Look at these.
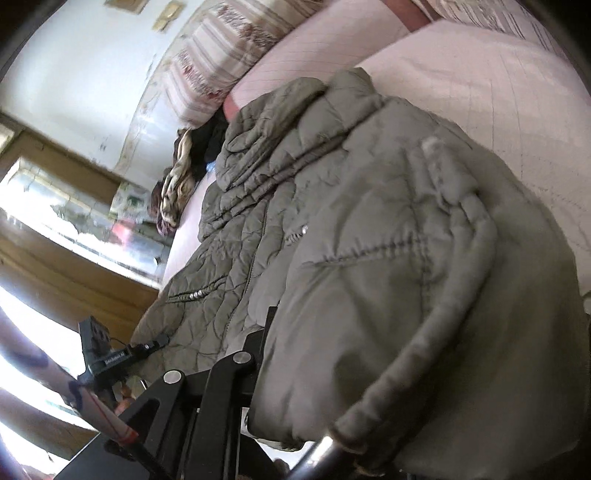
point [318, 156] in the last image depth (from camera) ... 29 centimeters
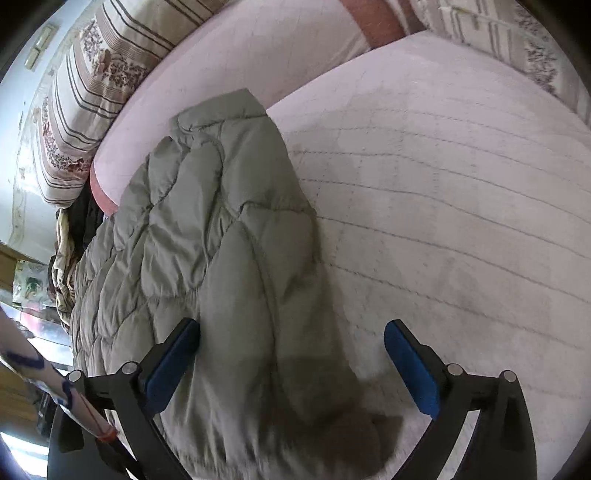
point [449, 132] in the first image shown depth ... 13 centimeters
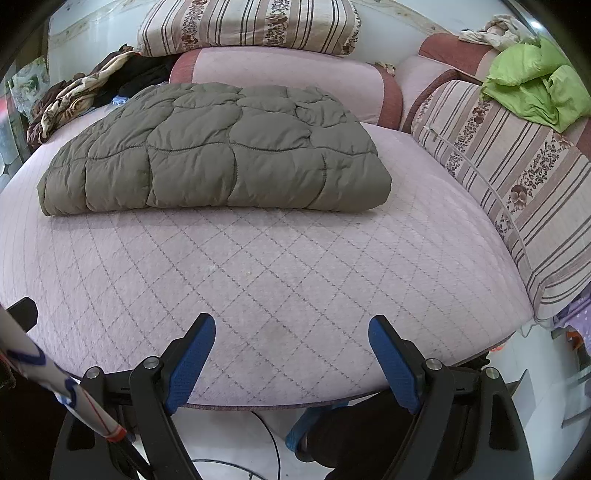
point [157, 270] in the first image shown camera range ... 120 centimeters
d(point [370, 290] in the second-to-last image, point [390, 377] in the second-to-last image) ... 6 centimeters
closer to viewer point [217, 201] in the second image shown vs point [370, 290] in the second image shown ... Point [217, 201] in the second image shown
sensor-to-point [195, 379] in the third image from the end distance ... 7 centimeters
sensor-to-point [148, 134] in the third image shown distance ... 20 centimeters
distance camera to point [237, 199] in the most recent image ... 24 centimeters
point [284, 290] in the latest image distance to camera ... 21 centimeters
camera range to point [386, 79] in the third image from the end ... 33 centimeters
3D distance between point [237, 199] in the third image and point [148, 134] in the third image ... 14 centimeters
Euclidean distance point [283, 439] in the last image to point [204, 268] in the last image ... 49 centimeters
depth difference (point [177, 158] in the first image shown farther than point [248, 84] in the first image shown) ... 35 centimeters
